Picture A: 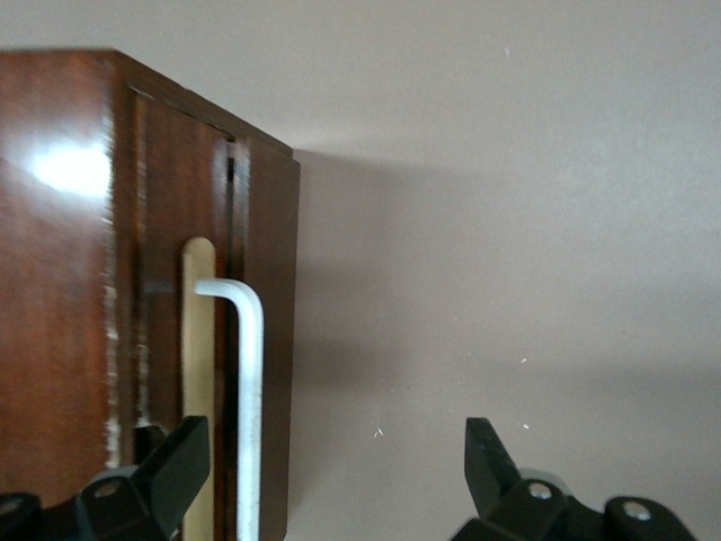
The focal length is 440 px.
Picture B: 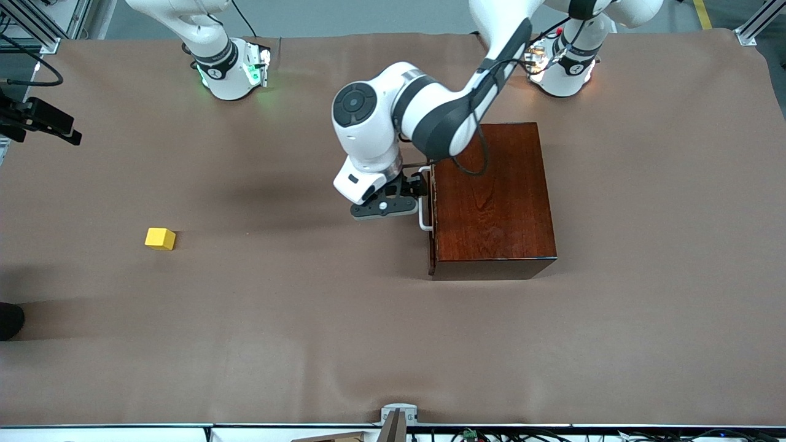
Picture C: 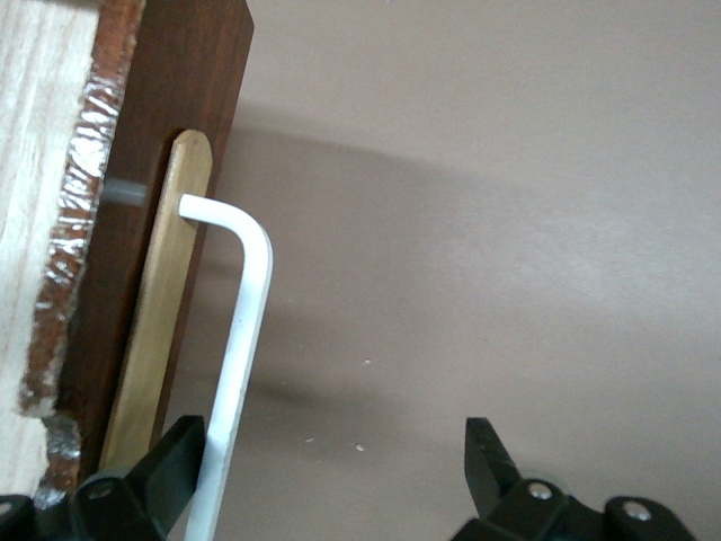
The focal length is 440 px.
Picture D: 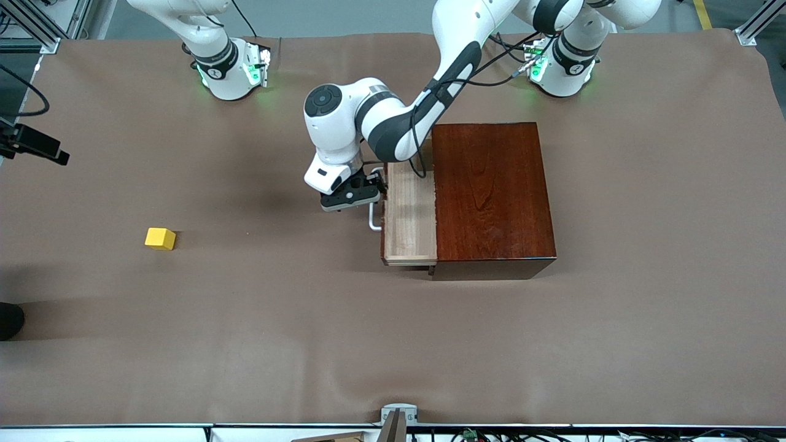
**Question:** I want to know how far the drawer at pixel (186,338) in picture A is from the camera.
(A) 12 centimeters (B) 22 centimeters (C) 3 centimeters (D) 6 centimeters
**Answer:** B

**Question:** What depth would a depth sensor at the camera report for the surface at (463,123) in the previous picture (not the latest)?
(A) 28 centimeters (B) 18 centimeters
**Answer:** A

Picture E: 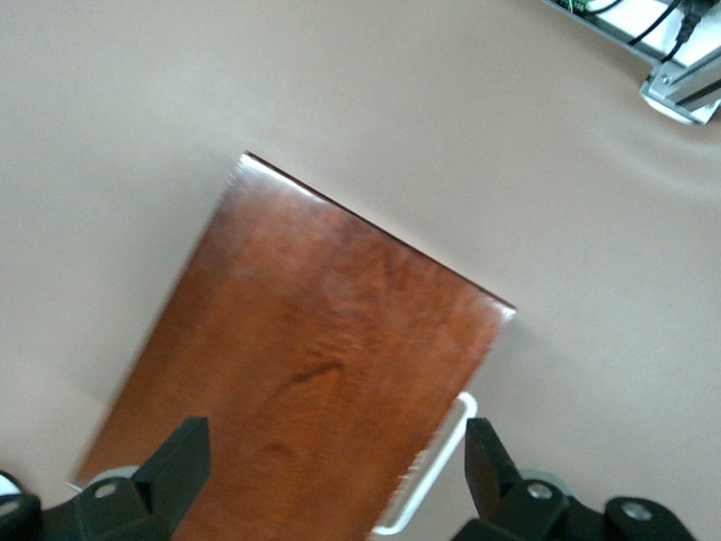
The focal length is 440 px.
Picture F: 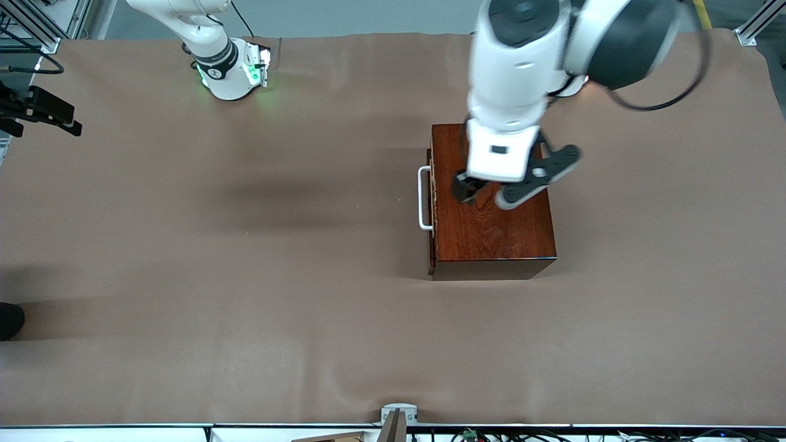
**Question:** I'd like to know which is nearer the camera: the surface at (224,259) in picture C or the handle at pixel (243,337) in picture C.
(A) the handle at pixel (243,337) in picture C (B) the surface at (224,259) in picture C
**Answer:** A

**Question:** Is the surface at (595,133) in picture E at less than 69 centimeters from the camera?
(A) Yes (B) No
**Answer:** A

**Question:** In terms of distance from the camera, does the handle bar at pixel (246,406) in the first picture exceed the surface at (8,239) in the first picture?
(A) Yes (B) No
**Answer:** A

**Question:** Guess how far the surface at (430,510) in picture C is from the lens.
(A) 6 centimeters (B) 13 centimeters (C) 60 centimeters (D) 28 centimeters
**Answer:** D

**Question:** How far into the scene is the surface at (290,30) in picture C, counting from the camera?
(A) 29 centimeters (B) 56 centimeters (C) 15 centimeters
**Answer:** A

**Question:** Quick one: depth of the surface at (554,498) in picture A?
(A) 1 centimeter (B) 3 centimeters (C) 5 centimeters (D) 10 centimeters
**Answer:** D

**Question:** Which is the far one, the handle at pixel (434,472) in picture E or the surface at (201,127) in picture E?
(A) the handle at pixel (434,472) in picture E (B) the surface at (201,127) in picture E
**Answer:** B

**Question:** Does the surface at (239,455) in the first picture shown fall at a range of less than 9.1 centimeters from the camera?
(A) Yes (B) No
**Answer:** B

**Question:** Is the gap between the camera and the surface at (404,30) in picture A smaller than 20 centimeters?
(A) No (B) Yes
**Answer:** A

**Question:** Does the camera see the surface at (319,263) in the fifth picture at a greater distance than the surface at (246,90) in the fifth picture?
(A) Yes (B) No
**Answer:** B

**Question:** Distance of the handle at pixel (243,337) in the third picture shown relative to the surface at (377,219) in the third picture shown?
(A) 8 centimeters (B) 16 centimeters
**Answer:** B

